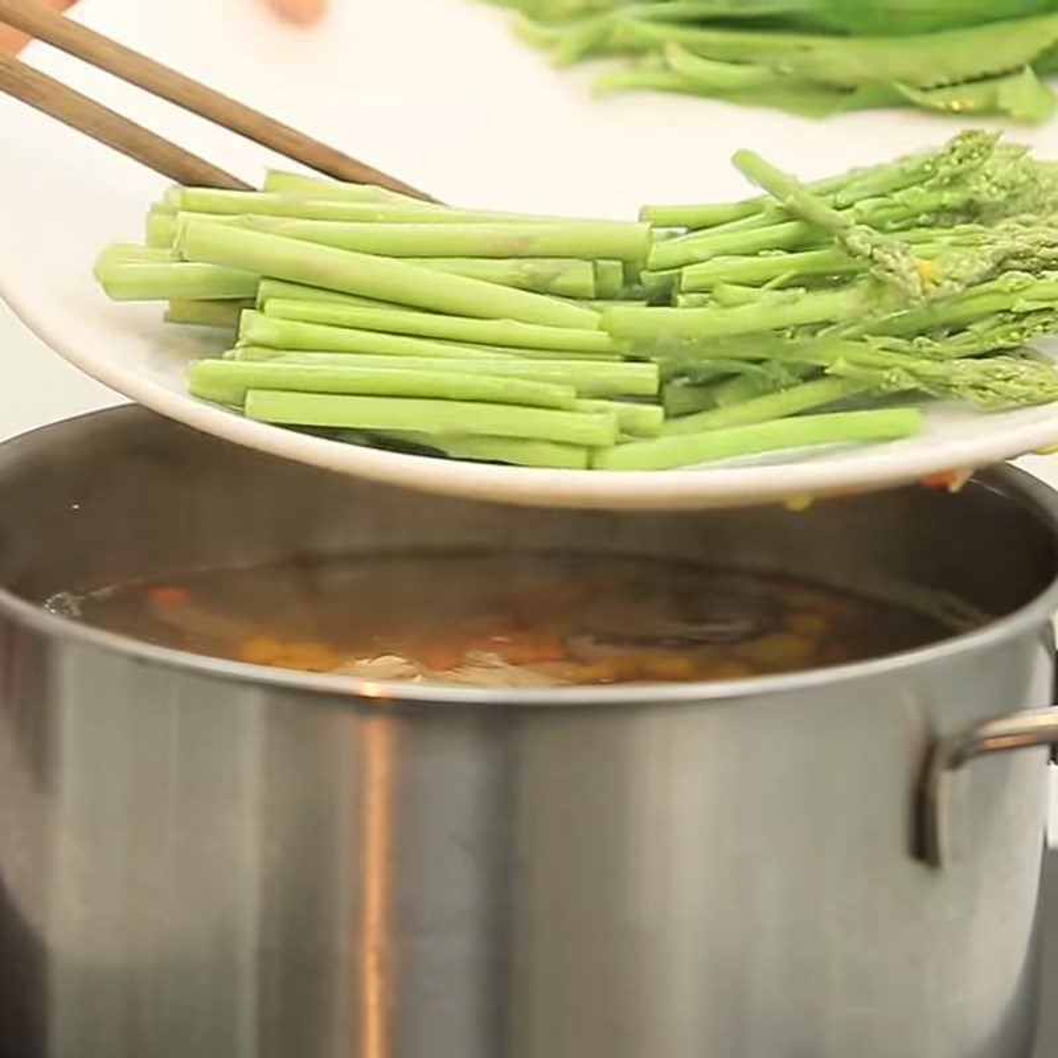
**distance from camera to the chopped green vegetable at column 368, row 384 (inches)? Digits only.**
23.1

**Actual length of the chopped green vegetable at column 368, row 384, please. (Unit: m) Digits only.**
0.078

